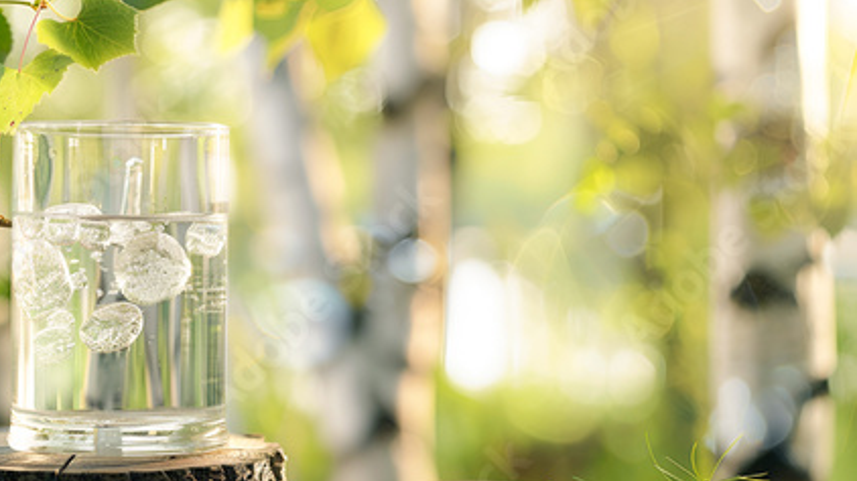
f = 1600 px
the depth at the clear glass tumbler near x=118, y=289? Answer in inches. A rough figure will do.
approximately 23 inches

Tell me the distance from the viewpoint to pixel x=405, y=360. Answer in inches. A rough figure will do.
approximately 34 inches

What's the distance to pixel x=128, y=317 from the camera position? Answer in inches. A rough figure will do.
approximately 23 inches

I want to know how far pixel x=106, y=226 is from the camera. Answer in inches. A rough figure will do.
approximately 23 inches

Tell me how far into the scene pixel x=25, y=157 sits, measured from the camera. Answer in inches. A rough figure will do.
approximately 23 inches

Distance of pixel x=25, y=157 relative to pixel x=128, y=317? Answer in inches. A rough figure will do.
approximately 3 inches

